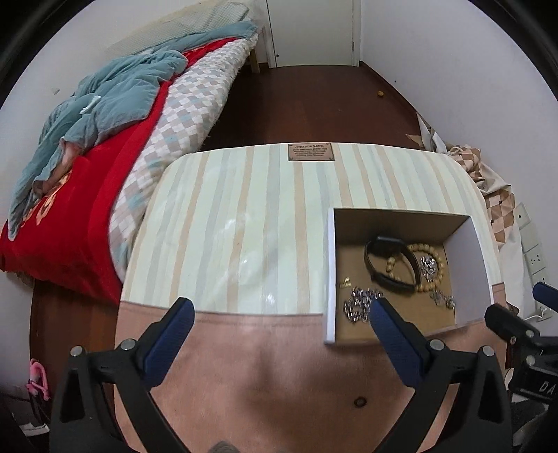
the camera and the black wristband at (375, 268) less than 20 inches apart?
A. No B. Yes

B. Yes

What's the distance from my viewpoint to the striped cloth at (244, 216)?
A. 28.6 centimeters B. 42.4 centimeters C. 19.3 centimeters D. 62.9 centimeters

A. 28.6 centimeters

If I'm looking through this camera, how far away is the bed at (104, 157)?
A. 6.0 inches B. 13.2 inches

B. 13.2 inches

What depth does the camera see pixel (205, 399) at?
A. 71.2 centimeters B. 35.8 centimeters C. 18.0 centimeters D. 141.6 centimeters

C. 18.0 centimeters

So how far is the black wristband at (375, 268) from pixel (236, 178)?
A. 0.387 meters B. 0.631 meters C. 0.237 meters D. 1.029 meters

C. 0.237 meters

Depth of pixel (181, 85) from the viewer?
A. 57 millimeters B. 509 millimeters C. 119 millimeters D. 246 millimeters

B. 509 millimeters

